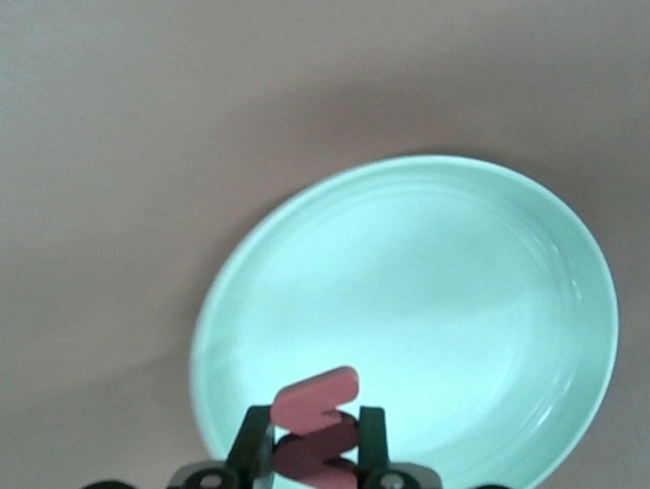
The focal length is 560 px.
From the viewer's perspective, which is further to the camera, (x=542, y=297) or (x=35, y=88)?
(x=542, y=297)

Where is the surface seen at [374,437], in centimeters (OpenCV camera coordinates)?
(1.2, 4.8, 14.0)

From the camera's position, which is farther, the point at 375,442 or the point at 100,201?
the point at 100,201

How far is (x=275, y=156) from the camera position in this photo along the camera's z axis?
0.791ft

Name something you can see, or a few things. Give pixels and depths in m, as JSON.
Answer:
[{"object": "green plate", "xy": [467, 282], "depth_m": 0.263}]

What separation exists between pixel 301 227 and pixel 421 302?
0.07m

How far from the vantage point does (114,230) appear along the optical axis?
9.63 inches

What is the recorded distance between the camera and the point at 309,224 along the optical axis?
24.0 centimetres

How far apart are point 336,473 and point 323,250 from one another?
0.368ft

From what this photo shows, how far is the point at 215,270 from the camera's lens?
255 mm

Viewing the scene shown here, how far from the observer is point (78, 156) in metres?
0.23

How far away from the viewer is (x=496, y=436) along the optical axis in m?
0.29

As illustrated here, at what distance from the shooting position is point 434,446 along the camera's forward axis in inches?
11.46

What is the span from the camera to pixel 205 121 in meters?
0.23

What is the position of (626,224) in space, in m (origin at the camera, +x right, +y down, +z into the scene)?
(0.149, -0.010, 0.268)

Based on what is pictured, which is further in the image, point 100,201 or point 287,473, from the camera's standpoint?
point 100,201

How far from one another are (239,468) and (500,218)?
17.0 cm

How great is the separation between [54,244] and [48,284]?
0.063 feet
